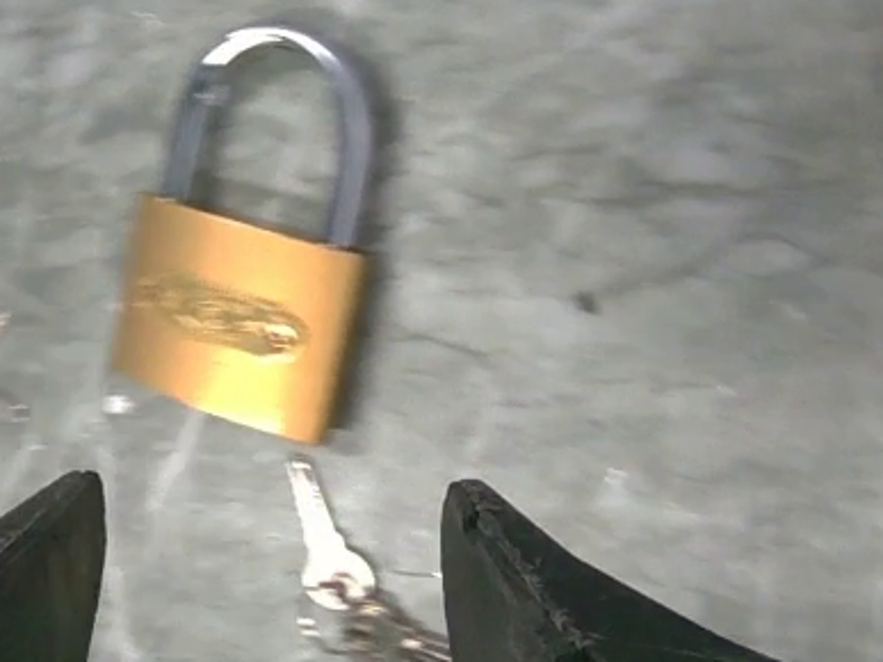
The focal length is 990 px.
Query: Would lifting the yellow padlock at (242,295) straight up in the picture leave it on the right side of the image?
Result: no
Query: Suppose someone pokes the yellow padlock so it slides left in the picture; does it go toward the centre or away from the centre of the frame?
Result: away from the centre
